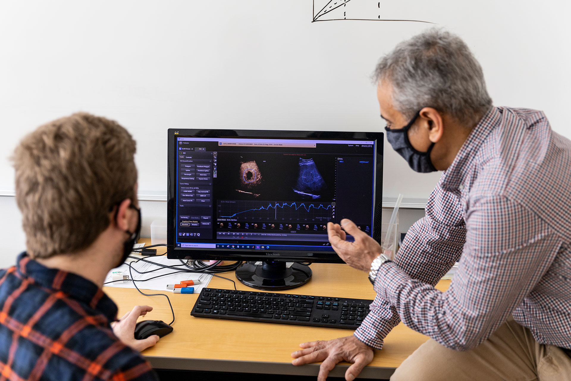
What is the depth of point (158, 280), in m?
1.607
